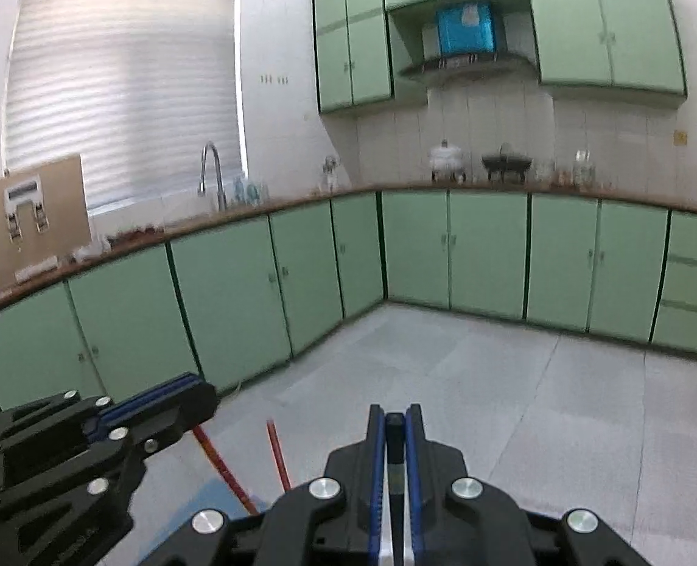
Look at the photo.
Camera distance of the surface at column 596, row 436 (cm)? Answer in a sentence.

The range from the camera to the surface at column 596, row 436 is 101.3 cm.

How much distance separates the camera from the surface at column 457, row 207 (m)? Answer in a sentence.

From where the picture was taken, the surface at column 457, row 207 is about 1.954 m away.

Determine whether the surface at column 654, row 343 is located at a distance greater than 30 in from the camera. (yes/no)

Yes.

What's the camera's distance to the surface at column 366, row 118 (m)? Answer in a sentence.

In this image, the depth of the surface at column 366, row 118 is roughly 2.739 m.

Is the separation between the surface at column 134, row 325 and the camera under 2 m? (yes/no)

Yes.

